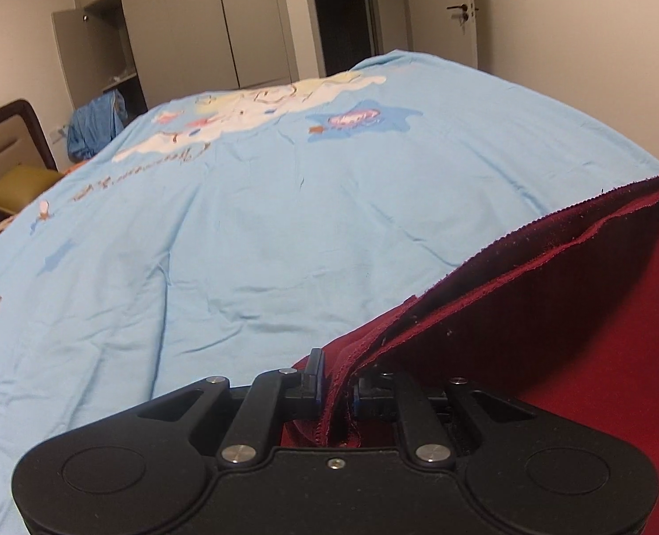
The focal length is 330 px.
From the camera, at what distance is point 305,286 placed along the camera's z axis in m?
0.311

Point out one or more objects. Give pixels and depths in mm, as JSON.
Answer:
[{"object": "light blue cartoon-printed bedspread", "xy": [267, 238], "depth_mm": 381}]

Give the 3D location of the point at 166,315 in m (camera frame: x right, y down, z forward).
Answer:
(-0.161, 0.046, 0.299)

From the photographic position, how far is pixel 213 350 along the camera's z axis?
10.34 inches

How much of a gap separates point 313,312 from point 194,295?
0.426 ft

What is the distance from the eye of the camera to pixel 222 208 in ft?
1.507

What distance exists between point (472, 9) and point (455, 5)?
17.0 cm

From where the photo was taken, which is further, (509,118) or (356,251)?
(509,118)

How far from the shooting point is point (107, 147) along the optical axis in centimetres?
100.8

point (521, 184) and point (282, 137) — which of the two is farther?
point (282, 137)

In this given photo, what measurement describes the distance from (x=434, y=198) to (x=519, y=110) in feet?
1.521

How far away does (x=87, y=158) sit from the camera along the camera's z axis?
1.979 m

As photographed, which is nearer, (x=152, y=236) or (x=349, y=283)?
(x=349, y=283)

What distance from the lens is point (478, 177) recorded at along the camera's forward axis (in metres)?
0.425

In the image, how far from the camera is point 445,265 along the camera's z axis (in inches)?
12.01

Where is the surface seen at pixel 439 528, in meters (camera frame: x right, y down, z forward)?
(0.018, 0.044, 0.041)

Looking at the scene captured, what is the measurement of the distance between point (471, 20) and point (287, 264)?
7.175ft

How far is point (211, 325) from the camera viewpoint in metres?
0.284
